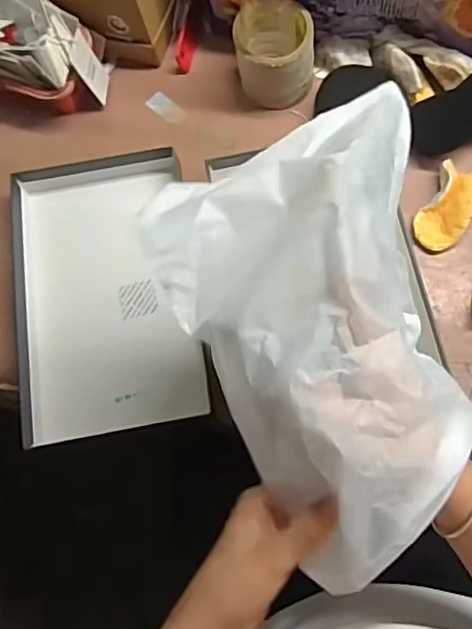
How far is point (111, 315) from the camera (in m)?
0.59
